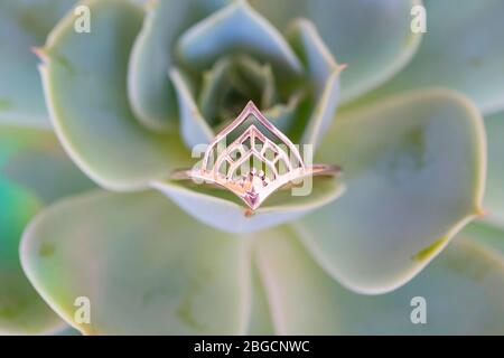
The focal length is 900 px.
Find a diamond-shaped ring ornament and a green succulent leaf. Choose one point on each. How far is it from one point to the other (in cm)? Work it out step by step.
Diamond-shaped ring ornament: pixel (261, 156), depth ≈ 10.6 cm
Green succulent leaf: pixel (138, 267), depth ≈ 10.8 cm
Offset in the image plane ≈ 2.0 cm
Depth offset = 10.8 − 10.6 = 0.2 cm
Straight-line distance = √(offset in the image plane² + depth offset²) = √(2.0² + 0.2²) = 2.0 cm
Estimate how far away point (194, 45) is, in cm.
10.8
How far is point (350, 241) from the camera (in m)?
0.110
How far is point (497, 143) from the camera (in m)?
0.113
